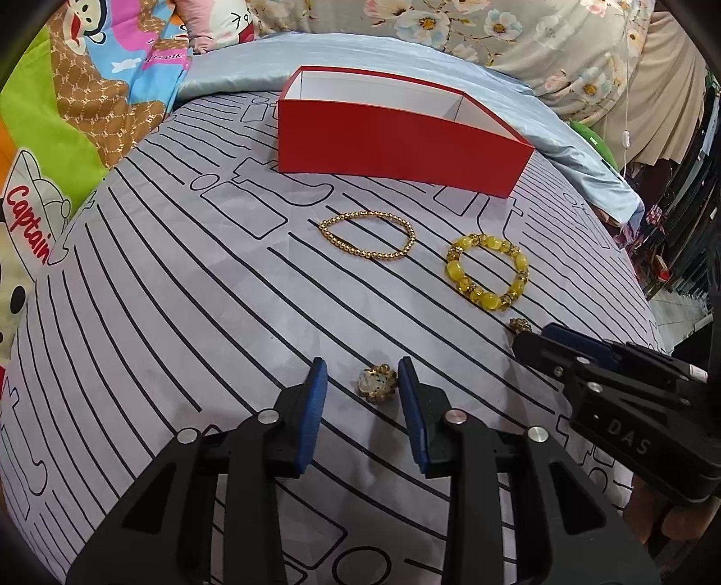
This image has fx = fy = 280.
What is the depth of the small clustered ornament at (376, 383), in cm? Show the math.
Physical size ≈ 1.7 cm
Edge pixels: (373, 367), (381, 402)
Size in the image = √((381 − 373)² + (402 − 367)²) = 36 px
Depth = focal length × physical size ÷ size in the image = 280 × 1.7 ÷ 36 = 13.2 cm
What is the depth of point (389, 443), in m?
0.11
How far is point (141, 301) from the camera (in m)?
0.13
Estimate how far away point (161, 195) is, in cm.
17.6
